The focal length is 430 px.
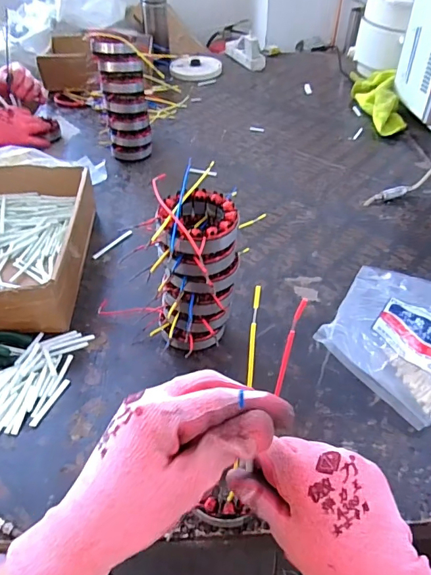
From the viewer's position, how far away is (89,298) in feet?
2.066

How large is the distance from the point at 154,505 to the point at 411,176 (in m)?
0.862

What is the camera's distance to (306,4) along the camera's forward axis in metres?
1.422

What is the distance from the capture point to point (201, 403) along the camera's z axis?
226mm

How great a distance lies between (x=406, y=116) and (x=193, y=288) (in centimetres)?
84.2

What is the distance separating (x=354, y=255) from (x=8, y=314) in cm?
52.4

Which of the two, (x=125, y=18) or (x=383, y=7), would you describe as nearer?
(x=383, y=7)

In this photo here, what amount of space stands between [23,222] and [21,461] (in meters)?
0.430

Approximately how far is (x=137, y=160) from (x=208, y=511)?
747 millimetres

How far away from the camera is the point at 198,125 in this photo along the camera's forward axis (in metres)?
1.064

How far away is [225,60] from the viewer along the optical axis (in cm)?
139.2

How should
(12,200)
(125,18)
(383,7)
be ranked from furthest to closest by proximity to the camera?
(125,18), (383,7), (12,200)

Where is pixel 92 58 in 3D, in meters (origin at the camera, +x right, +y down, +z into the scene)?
(-0.234, -0.435, 0.837)

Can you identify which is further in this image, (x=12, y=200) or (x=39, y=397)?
(x=12, y=200)

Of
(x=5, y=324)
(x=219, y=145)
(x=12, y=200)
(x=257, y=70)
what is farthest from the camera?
(x=257, y=70)

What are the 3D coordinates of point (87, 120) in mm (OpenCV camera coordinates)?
(-319, -415, 1088)

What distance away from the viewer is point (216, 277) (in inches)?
18.90

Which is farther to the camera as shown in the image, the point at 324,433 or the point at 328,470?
the point at 324,433

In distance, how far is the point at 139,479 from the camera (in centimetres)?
20.8

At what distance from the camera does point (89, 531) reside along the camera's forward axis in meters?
0.203

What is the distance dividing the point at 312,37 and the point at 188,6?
2.186 feet

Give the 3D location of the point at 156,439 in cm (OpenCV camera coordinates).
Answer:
(-3.0, 7.8, 21.5)

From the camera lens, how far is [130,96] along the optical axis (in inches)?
34.05
